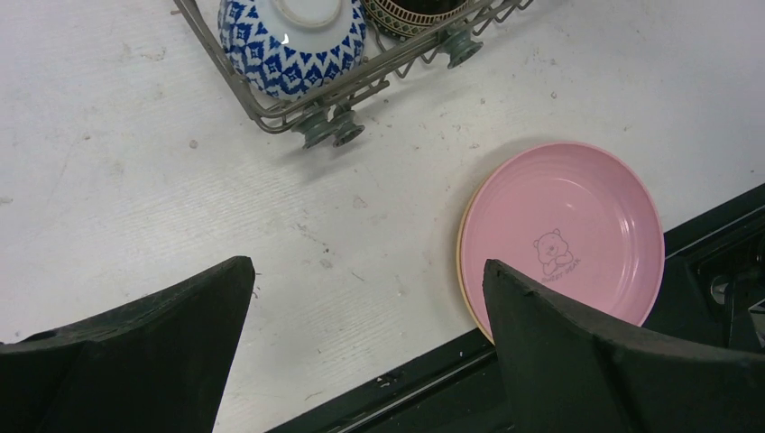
Question: Which side of the image centre is crowded by the pink plate at <561, 216>, right or left?
Answer: Right.

Question: If you were moving the pink plate at <561, 216> instead, would you move it left or right, as the camera sees it, to put it dead centre?
Answer: Left.

